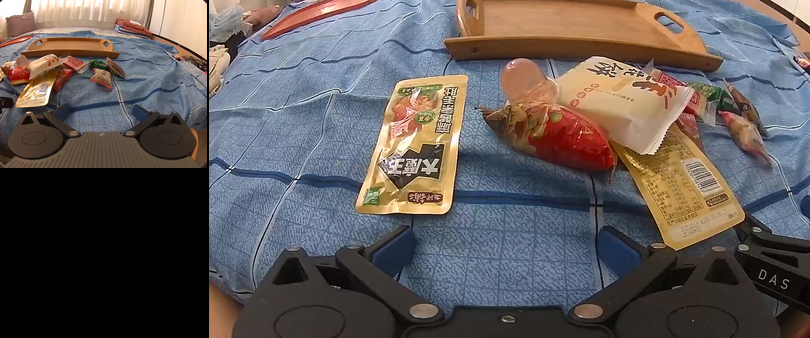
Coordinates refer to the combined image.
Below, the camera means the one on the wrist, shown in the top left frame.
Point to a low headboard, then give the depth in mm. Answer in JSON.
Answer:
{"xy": [77, 23], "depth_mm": 1425}

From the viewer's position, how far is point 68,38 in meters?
0.48

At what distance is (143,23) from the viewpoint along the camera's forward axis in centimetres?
151.9

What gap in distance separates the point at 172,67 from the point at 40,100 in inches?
17.19

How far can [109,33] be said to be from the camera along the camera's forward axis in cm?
105.4

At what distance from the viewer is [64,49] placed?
0.29 meters

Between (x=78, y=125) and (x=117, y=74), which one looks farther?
(x=117, y=74)

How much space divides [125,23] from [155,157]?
147.6 centimetres

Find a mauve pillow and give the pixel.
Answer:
(20,23)

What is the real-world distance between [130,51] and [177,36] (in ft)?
2.98

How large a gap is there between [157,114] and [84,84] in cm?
14.5

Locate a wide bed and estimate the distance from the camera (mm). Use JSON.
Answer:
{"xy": [148, 72], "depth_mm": 282}

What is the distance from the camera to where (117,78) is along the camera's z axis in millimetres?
220

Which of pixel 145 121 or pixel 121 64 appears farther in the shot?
pixel 121 64

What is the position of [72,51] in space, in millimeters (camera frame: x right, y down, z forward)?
(-97, -102, 297)

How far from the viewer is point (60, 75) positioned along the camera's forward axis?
18.0 cm

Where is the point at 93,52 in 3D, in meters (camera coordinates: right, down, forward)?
(-0.030, -0.100, 0.314)

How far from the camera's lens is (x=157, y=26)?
113.7 centimetres

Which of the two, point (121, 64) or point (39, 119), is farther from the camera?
point (121, 64)

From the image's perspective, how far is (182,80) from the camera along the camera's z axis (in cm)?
28.0
